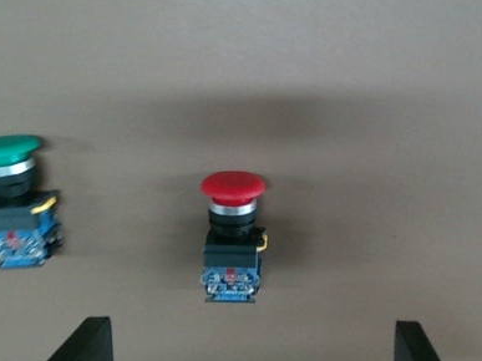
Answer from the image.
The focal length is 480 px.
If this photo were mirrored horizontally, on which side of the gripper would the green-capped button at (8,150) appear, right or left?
right
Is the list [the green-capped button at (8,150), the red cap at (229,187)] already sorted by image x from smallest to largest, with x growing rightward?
yes
